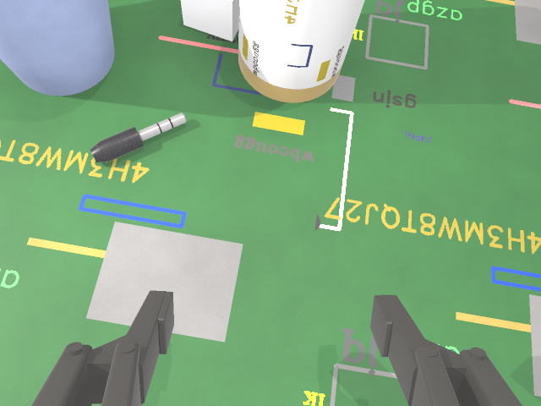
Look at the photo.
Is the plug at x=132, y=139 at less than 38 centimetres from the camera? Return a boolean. True
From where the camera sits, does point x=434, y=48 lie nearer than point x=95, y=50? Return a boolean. False
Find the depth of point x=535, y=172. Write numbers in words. Thirty centimetres
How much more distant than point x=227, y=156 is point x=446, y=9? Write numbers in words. Six centimetres
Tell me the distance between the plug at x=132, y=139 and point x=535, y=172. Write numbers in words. Twenty-five centimetres
